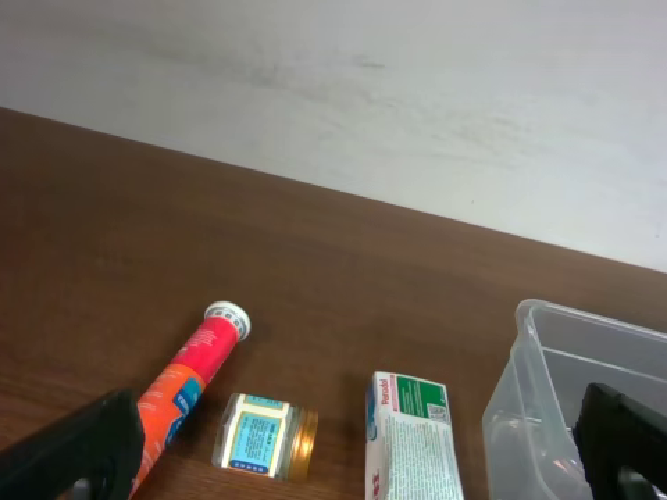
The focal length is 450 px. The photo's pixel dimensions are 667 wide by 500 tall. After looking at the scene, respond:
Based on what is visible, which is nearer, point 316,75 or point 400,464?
point 400,464

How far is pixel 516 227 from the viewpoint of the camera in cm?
61.5

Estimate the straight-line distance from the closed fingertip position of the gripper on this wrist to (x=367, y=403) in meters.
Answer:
0.216

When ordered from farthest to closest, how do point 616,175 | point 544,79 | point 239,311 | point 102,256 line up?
1. point 616,175
2. point 544,79
3. point 102,256
4. point 239,311

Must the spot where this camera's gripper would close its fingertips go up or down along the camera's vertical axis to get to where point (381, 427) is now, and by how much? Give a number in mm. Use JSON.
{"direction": "down", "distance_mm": 72}

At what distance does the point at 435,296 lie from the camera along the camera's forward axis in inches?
17.69

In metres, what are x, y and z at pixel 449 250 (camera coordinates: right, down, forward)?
(0.142, 0.001, 0.542)

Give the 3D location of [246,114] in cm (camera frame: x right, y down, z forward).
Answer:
(-11.2, -17.6, 59.4)

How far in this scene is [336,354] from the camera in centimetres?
35.2

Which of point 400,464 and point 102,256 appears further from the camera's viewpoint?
point 102,256

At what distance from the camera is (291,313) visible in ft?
1.261

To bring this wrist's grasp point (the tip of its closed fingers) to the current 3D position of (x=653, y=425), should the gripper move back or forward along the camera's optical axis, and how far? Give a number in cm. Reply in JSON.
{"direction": "back", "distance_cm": 2.5}

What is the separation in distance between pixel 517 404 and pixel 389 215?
35.9 centimetres

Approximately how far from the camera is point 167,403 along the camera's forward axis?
9.91 inches

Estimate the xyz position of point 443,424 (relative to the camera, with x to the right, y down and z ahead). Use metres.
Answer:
(0.069, 0.108, 0.275)

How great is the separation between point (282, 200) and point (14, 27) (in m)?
0.399

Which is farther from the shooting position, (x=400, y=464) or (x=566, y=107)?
(x=566, y=107)

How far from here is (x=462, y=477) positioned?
0.278 meters

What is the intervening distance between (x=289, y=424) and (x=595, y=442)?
18.5cm

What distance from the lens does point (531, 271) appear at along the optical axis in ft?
1.771

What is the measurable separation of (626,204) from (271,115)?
485mm

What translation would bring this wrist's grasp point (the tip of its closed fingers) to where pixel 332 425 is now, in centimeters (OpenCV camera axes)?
(-0.6, 8.1, 20.0)

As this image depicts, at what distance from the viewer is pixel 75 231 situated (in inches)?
16.68

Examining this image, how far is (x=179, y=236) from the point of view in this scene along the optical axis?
1.481 ft

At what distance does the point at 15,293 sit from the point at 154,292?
0.305ft

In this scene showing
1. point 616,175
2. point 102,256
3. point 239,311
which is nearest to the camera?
point 239,311

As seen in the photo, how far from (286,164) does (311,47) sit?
15.2 centimetres
